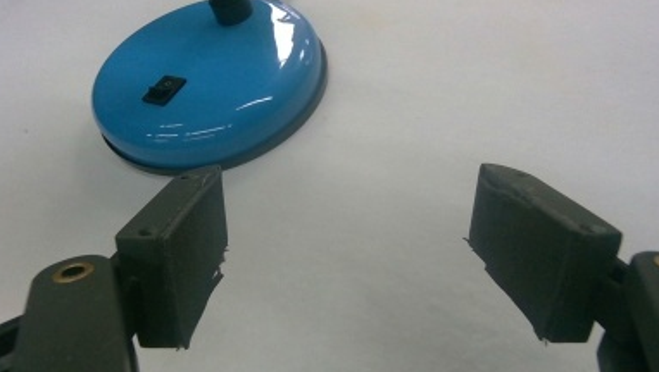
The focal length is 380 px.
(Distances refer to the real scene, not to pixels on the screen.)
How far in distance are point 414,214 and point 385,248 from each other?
0.02m

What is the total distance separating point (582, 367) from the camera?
0.12 m

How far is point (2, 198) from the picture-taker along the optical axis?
0.665 feet

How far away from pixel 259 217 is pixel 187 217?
0.10 meters

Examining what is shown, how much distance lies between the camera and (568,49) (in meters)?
0.22

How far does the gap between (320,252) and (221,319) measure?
0.157ft

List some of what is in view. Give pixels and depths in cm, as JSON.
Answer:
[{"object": "black switch", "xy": [164, 92], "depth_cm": 19.6}]

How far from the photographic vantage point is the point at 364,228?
164mm

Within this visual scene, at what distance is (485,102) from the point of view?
20.0 centimetres

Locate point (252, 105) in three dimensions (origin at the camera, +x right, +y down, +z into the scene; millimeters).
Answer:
(-39, -40, 189)

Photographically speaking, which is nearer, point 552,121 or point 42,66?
point 552,121

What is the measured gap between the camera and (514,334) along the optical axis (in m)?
0.13

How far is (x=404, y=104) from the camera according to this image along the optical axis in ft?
0.68

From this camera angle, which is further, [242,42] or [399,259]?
[242,42]

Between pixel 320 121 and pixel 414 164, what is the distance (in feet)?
0.19

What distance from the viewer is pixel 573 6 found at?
24.2 centimetres

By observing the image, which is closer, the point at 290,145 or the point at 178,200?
the point at 178,200

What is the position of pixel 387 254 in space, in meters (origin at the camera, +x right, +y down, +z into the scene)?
(0.024, 0.028, 0.156)
